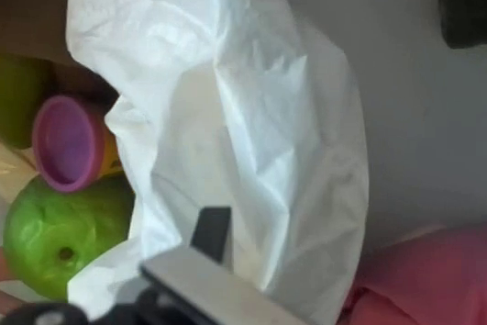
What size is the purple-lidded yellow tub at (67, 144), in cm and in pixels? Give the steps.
Real span ≈ 5.1 cm
Edges: (61, 191), (77, 97)
Span in the image = sqrt((77 - 61)^2 + (191 - 97)^2) = 95 px
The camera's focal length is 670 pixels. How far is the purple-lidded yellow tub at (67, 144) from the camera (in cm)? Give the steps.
Depth = focal length * real span / span in the image = 670 * 5.1 / 95 = 36.0 cm
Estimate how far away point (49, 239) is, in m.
0.360
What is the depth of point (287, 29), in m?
0.211
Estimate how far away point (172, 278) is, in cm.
11.1
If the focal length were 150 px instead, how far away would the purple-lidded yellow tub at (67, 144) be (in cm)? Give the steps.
Depth = focal length * real span / span in the image = 150 * 5.1 / 95 = 8.1 cm
